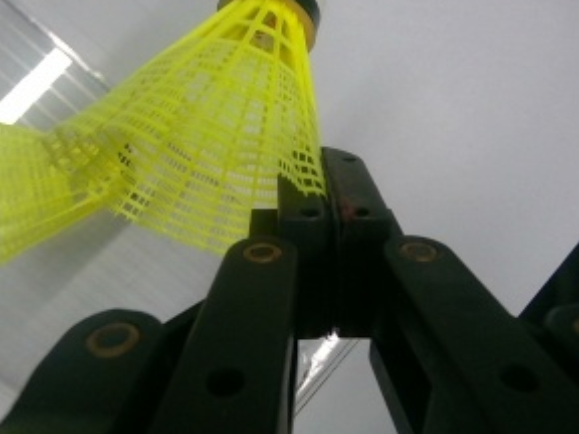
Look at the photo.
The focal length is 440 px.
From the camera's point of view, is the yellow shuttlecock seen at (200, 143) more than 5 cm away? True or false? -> true
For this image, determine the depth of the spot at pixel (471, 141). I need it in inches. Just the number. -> 10
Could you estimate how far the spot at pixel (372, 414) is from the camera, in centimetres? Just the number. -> 26
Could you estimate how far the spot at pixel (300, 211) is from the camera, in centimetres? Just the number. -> 9
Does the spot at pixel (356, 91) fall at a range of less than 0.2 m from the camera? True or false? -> false
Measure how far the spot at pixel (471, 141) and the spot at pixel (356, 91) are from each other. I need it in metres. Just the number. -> 0.08
